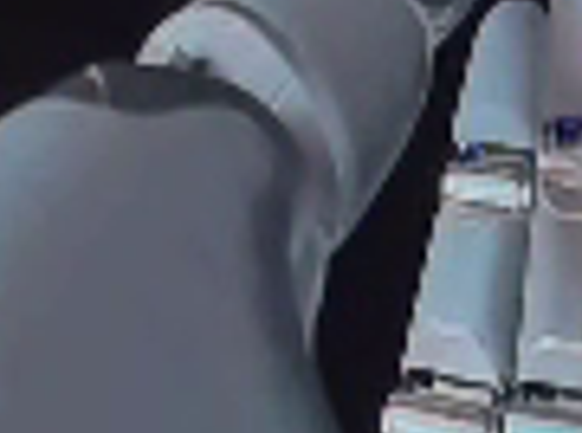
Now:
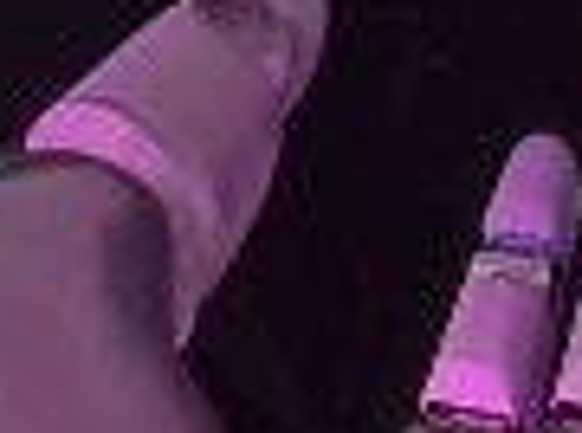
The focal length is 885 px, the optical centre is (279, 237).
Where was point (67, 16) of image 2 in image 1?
[9, 91]
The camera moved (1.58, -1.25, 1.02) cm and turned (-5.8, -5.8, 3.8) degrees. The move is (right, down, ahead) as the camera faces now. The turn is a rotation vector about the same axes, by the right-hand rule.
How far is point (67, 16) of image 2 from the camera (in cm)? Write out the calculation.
Same point in image 1: (9, 91)
Lens distortion: too large to triangulate
Estimated depth ~ 78.4 cm
